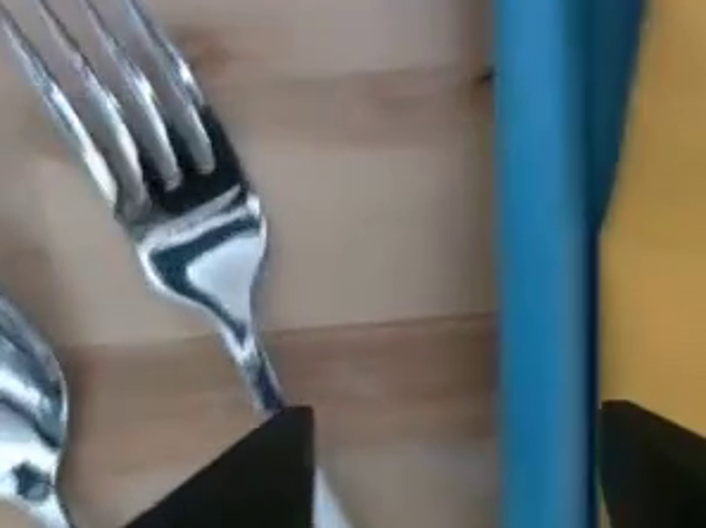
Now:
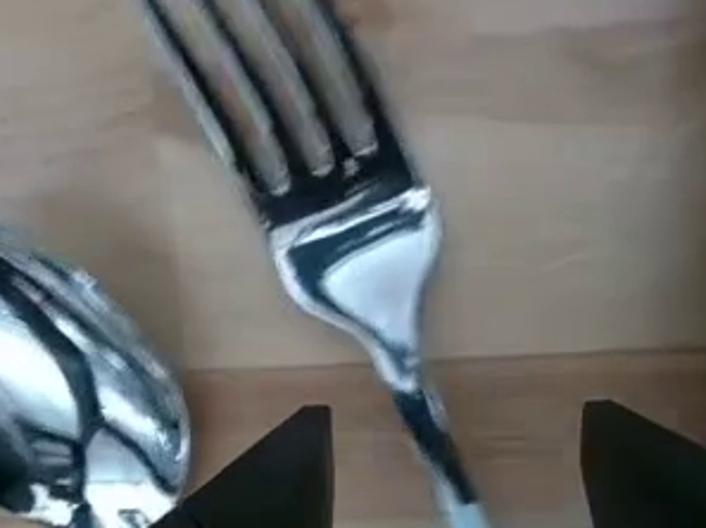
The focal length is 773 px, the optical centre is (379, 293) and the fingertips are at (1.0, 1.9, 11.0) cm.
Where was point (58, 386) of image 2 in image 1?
out of view
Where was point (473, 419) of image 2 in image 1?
[297, 378]
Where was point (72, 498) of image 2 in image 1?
out of view
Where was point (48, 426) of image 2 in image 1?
out of view
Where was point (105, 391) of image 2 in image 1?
out of view
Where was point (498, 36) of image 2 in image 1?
[310, 78]
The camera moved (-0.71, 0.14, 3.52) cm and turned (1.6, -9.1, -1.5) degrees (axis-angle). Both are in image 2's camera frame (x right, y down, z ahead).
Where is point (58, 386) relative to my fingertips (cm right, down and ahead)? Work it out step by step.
Match in image 1: out of view, so can't triangulate
Depth ≈ 12.3 cm
Right of the camera = (x − centre x) × depth / focal length = (58 − 379) × 12.3 / 773 = -5.1 cm
Down from the camera = (y − centre y) × depth / focal length = (386 − 293) × 12.3 / 773 = 1.5 cm
From the fingertips = (right, down, depth) − fingertips = (-5.1, 1.5, 12.3) − (1.0, 1.9, 11.0) = (-6.1, -0.4, 1.3) cm
Between the fingers? no
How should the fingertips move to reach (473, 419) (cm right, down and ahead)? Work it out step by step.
Match in image 1: (297, 378)
Lens distortion: small
With the camera's turn undone = (297, 378) rotated by (-1.6, 9.1, 1.5) degrees = (418, 399)
Parallax in x = 418 − 473 = -55 px
Pixels from centre = 418 − 379 = 39 px
Depth = (focal length × move right − pixels from centre × move ahead) / parallax = (773 × (-0.71) − 39 × 3.52) / (-55) = (-548.83 − 137.28) / (-55) = -686.11 / (-55) = 12.5 cm
Right of the camera = (x − centre x) × depth / focal length = (473 − 379) × 12.5 / 773 = 1.5 cm
Down from the camera = (y − centre y) × depth / focal length = (419 − 293) × 12.5 / 773 = 2.0 cm
From the fingertips = (right, down, depth) − fingertips = (1.5, 2.0, 12.5) − (1.0, 1.9, 11.0) = (0.5, 0.1, 1.5) cm
Between the fingers? maybe
